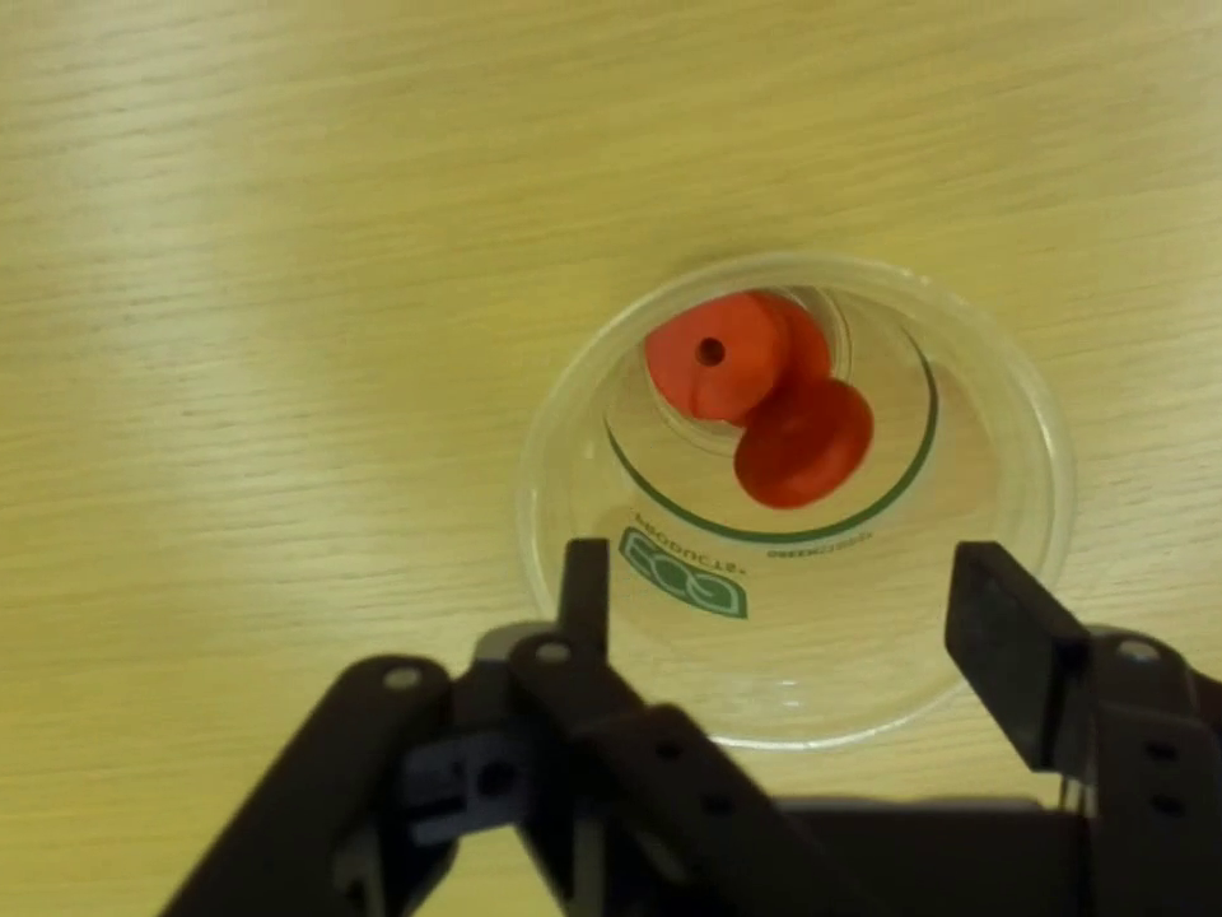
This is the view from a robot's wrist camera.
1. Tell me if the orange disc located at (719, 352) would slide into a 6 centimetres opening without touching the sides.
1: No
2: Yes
2
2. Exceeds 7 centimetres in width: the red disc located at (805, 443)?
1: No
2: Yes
1
